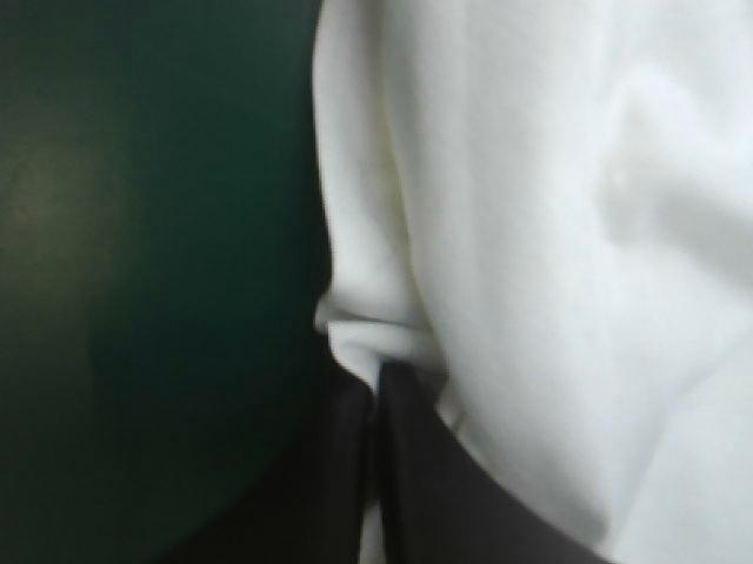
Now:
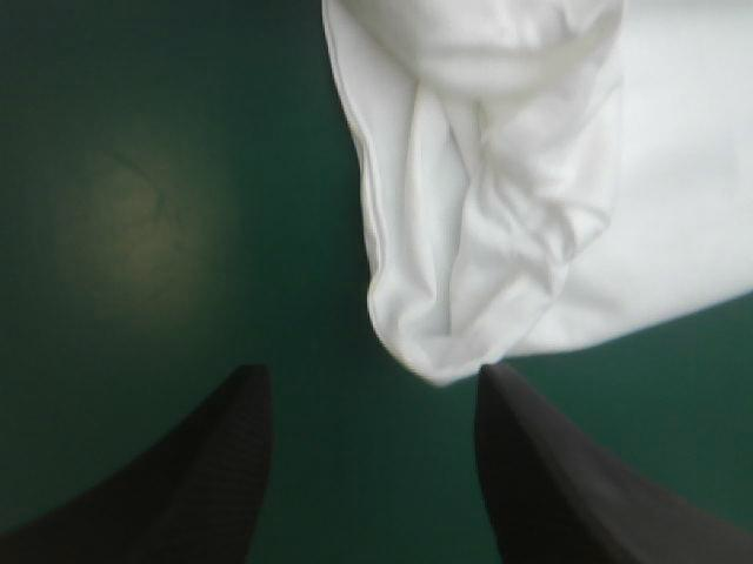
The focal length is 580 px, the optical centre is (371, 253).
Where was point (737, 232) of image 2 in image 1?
out of view
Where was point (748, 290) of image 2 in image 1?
out of view
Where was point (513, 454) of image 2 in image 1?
on the gripper
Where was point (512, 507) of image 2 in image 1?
on the gripper
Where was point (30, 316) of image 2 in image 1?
out of view
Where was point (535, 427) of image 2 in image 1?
on the gripper
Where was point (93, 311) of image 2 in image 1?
out of view
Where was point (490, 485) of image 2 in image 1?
on the gripper
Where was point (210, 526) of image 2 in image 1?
on the gripper
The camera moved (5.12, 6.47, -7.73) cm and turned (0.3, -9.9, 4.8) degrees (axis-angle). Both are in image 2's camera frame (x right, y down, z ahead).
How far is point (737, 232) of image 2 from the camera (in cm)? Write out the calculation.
Same point in image 1: out of view, so can't triangulate
Depth by eye ≈ 20.7 cm
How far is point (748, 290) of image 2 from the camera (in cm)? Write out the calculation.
Same point in image 1: out of view, so can't triangulate
Depth by eye ≈ 21.0 cm
